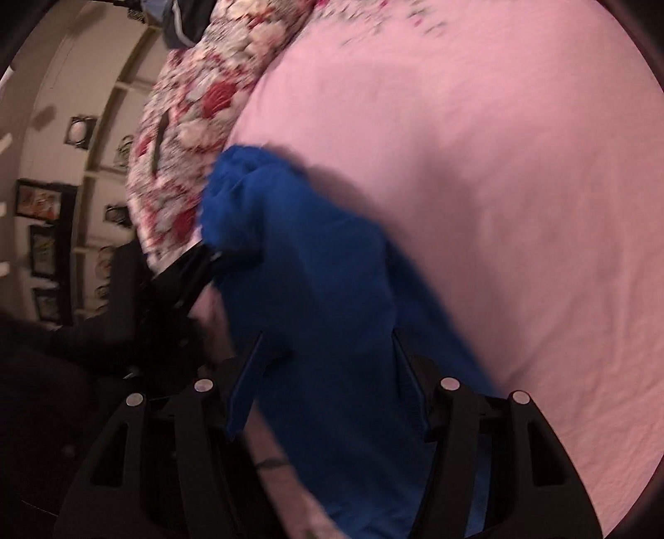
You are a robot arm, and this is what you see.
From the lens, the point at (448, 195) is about 139 mm away.
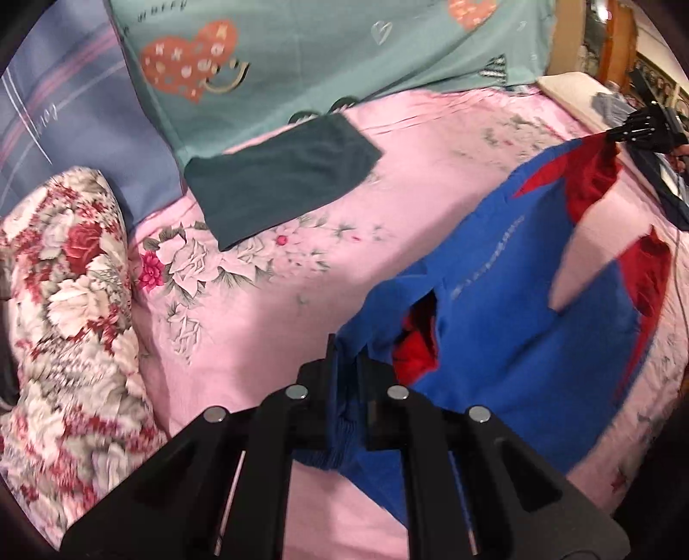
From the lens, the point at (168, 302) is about 277 mm away.
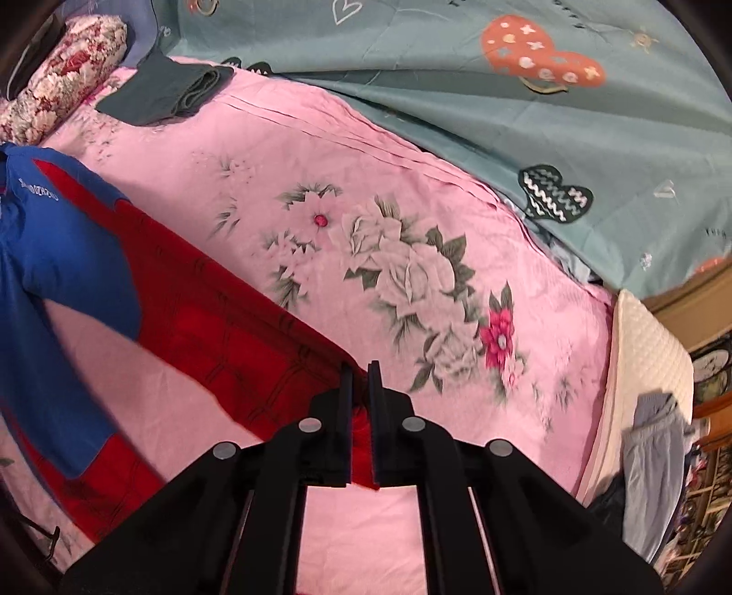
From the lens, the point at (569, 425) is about 331 mm away.
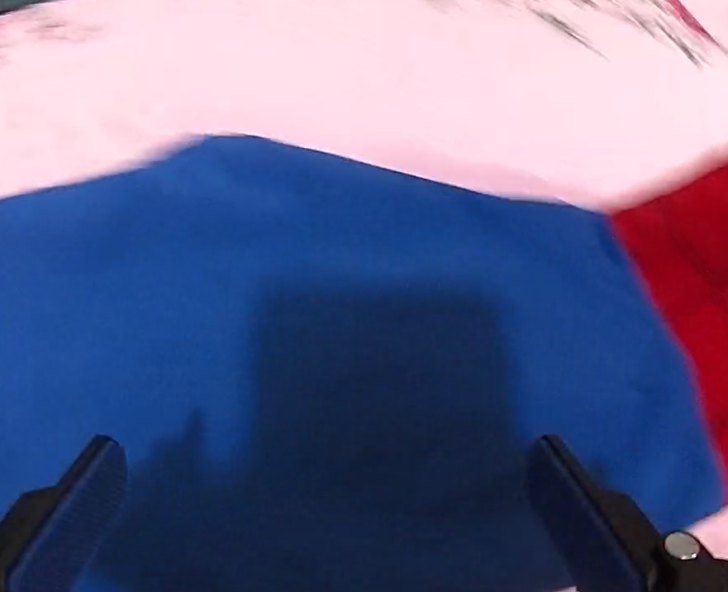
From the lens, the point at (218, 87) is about 273 mm away.
